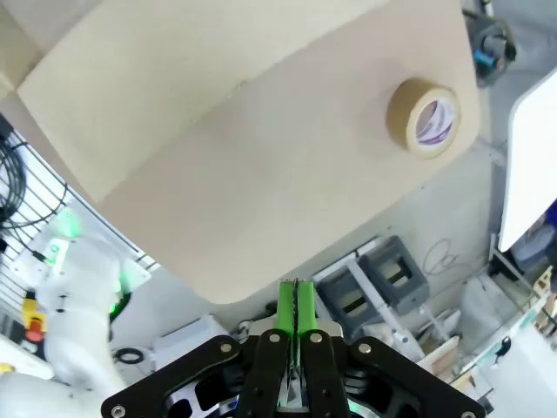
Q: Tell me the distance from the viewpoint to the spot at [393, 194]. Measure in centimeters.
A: About 52.4 cm from the camera.
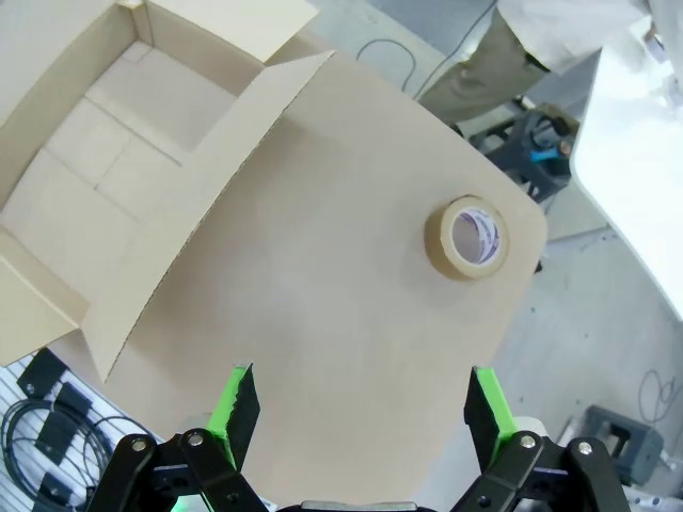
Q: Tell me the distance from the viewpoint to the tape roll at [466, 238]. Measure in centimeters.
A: About 55.2 cm from the camera.
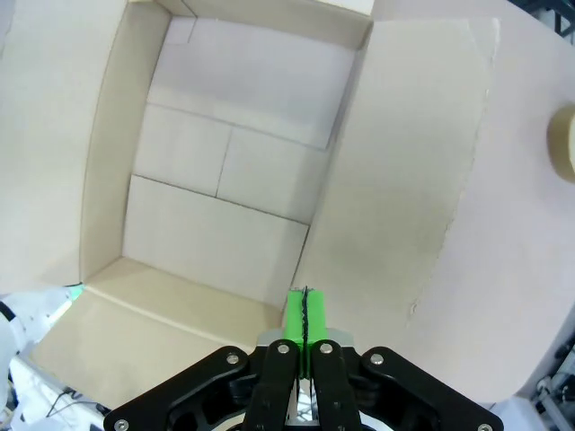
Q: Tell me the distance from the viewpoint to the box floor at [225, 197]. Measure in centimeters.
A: About 40.1 cm from the camera.
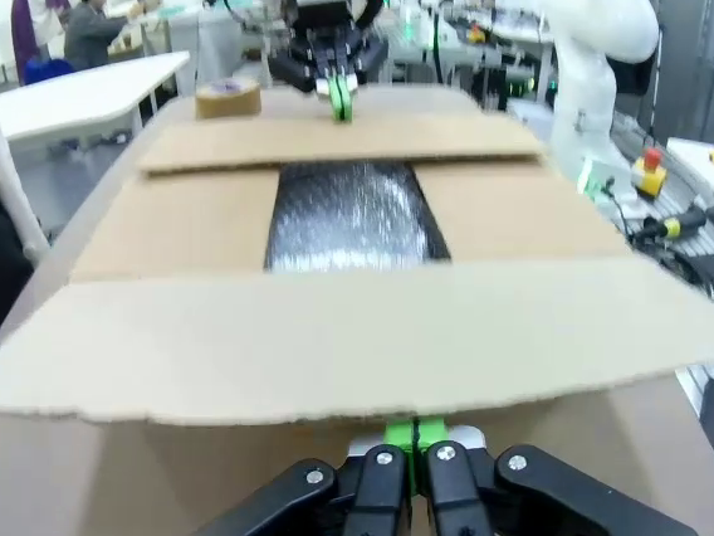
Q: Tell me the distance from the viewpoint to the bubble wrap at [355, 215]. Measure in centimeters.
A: About 29.7 cm from the camera.
